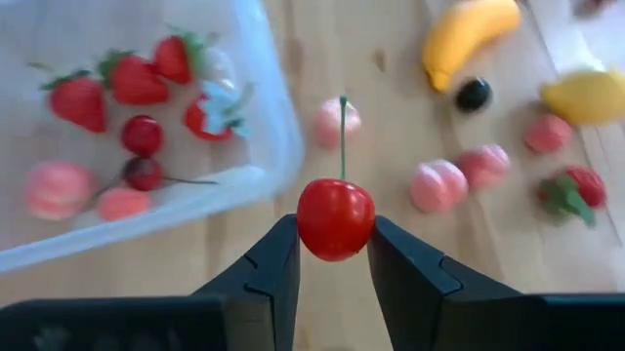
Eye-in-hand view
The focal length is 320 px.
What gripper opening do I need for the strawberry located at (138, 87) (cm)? Something like 3.0 centimeters.
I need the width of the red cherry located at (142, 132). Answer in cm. Roughly 2.4 centimeters.
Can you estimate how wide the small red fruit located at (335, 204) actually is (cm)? Maybe 2.4 centimeters.
